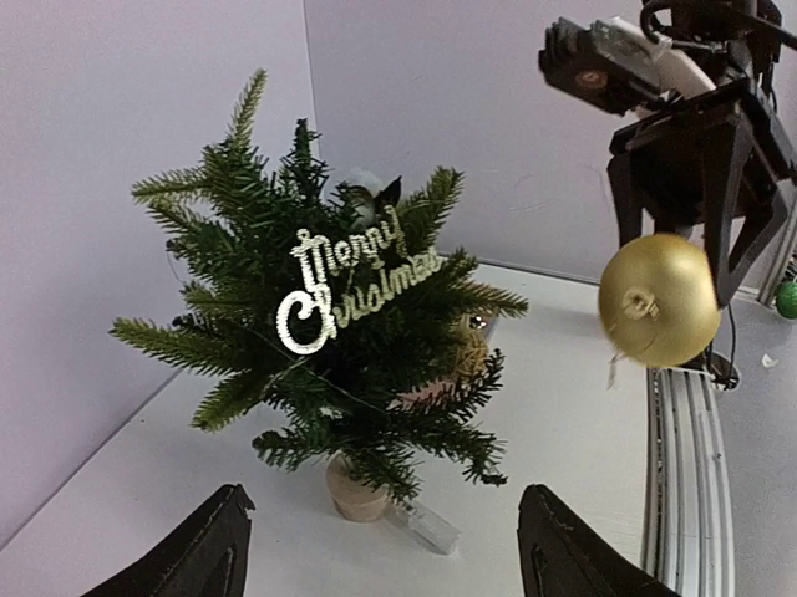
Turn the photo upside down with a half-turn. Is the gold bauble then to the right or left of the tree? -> left
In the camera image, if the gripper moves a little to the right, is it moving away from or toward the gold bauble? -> toward
